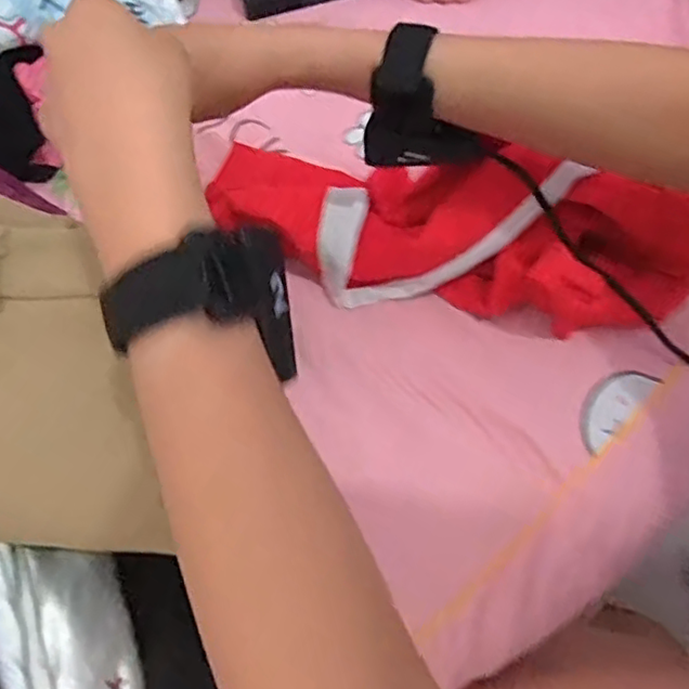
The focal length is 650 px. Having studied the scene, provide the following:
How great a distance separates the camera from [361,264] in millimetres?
478

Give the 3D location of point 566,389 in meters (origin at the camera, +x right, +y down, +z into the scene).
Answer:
(0.149, 0.028, 0.448)

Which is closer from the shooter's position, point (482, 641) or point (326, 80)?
point (326, 80)

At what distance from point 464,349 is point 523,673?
0.213 meters

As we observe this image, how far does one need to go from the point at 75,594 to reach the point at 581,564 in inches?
11.85

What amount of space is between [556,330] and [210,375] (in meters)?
0.312

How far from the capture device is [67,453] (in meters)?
0.334

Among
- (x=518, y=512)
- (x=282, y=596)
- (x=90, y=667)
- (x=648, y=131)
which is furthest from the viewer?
(x=518, y=512)

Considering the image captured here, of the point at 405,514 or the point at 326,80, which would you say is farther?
the point at 405,514

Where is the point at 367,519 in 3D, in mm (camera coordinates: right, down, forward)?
(15, 111, 437)

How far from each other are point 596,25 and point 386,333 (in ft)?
1.228

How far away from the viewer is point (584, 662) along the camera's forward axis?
0.461 meters

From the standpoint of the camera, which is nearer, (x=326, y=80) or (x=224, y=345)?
(x=224, y=345)

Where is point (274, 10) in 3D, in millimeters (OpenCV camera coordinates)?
(-71, -338, 618)

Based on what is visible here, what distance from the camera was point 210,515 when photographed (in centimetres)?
20.2

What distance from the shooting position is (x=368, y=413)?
45.4 cm

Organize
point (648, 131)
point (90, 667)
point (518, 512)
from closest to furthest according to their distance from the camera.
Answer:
point (648, 131) → point (90, 667) → point (518, 512)

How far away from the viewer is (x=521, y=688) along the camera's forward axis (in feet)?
1.487

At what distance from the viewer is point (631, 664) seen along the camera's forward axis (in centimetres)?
46.1

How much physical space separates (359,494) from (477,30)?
0.444m

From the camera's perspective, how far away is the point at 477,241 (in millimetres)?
441

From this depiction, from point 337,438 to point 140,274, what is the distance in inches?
10.09

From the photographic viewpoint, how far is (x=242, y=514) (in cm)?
20.0
